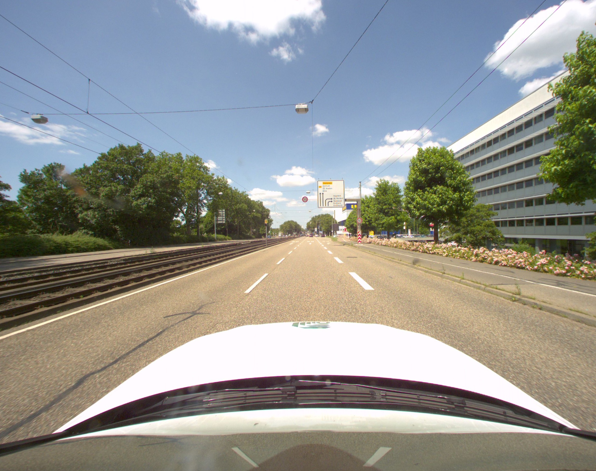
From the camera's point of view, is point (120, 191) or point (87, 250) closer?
point (87, 250)

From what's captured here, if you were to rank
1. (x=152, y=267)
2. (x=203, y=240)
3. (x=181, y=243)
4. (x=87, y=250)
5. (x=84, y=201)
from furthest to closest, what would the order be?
1. (x=203, y=240)
2. (x=181, y=243)
3. (x=84, y=201)
4. (x=87, y=250)
5. (x=152, y=267)

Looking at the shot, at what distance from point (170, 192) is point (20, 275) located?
26.8m

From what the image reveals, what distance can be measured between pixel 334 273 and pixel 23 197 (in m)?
37.0

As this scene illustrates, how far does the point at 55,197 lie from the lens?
2661 centimetres

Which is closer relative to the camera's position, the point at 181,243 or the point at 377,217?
the point at 377,217

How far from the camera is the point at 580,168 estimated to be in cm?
645

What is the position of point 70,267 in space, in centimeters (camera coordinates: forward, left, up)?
(1175, 1092, -153)

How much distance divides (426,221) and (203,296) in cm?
1659

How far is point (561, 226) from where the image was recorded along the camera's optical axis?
33.8 m

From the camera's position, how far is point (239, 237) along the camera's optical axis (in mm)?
78684

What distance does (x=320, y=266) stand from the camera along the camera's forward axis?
37.4ft

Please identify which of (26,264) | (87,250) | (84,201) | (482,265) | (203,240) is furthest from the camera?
(203,240)

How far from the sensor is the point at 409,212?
17.7 metres

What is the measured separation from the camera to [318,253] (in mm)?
18638

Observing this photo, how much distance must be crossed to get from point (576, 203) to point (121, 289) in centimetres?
1489

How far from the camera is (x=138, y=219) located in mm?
32332

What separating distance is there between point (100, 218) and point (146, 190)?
5775 mm

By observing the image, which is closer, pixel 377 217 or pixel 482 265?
pixel 482 265

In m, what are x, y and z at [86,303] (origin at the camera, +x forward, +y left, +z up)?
(5.46, 4.72, -1.50)

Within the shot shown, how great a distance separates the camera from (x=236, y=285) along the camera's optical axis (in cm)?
727

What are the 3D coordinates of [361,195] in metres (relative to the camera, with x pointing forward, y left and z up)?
(45.30, -12.59, 7.76)

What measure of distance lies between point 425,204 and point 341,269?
9.69 meters
